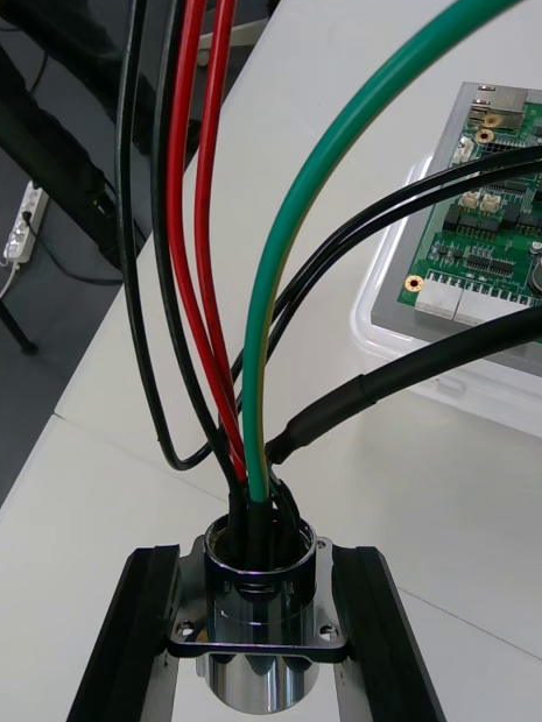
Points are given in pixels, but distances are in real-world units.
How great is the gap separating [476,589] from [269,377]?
213 mm

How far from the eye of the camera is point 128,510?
38.0cm

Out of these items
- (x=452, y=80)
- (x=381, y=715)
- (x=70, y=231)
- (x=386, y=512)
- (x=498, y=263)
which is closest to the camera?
(x=381, y=715)

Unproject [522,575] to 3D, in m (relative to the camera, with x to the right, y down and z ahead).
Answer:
(0.166, 0.142, 0.301)

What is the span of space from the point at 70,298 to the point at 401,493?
4.271 ft

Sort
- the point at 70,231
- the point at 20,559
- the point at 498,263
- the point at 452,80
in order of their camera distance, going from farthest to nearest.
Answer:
the point at 70,231 → the point at 452,80 → the point at 20,559 → the point at 498,263

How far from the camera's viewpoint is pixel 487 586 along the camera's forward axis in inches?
11.97

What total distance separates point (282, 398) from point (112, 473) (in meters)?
0.161

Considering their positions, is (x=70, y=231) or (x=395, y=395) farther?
(x=70, y=231)

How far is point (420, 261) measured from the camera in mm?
225

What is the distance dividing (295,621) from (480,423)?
0.288m

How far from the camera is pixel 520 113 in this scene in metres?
0.233

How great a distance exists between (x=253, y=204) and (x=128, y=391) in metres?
0.218

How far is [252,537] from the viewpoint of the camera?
10.1cm

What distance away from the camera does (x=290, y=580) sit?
3.79 inches

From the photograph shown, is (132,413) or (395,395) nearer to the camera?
(395,395)

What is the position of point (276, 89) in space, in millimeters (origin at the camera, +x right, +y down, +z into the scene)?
(6, -298, 492)

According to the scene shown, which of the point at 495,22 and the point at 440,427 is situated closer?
the point at 440,427

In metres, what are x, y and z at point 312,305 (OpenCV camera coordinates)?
(0.037, -0.049, 0.401)

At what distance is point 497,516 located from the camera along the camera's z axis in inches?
12.44

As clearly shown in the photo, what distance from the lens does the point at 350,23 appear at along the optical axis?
497 mm

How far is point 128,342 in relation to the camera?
43.4 cm

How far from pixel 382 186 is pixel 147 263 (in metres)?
0.241
